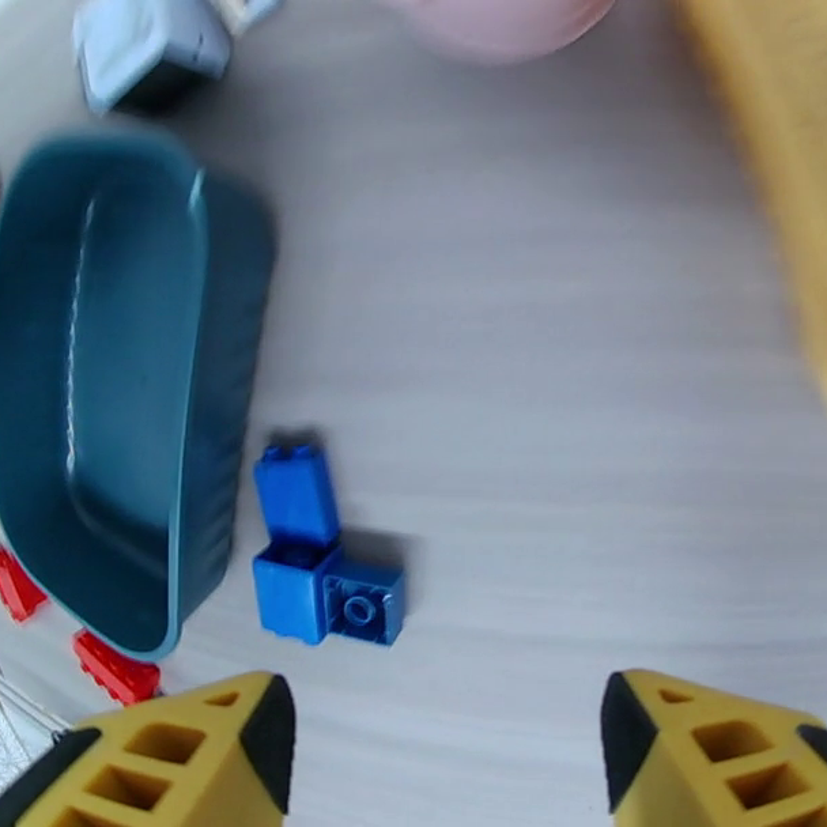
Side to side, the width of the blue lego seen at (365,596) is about 4 cm.
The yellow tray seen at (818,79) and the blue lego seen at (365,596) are 29 cm apart.
